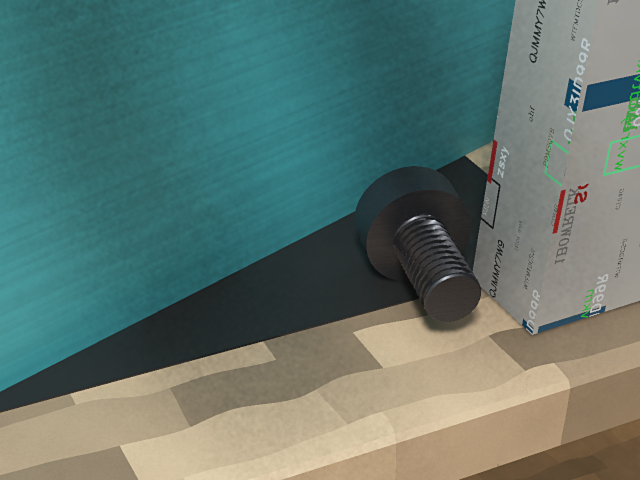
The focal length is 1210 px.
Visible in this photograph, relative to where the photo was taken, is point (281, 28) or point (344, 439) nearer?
point (344, 439)

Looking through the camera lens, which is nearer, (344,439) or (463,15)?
(344,439)

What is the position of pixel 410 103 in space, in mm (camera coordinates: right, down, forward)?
(35, -52, 462)

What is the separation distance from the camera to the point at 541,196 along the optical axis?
1.260 ft

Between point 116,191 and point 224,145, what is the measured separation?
44 millimetres

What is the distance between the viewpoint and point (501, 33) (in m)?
0.49

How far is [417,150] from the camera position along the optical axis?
480 mm

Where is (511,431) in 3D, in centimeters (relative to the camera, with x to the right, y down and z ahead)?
(6.1, 6.1, 38.7)

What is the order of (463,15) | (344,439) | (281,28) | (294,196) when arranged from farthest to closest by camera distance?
1. (463,15)
2. (294,196)
3. (281,28)
4. (344,439)

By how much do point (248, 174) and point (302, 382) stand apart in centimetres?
7.5

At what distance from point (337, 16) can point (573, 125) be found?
0.305 ft

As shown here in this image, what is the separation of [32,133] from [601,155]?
0.17 m

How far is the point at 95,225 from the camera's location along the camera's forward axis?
367 mm

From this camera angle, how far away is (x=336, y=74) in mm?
421

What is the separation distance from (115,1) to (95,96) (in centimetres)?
2.8

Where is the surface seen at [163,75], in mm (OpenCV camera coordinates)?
(-47, -49, 360)

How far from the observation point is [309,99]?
416 mm

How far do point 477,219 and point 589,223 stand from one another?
0.08 metres

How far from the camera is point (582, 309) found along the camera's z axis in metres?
0.41

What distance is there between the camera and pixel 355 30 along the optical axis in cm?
41.8

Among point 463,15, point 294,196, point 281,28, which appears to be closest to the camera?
point 281,28

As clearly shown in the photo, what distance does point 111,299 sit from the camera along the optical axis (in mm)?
386

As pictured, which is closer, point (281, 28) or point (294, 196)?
point (281, 28)
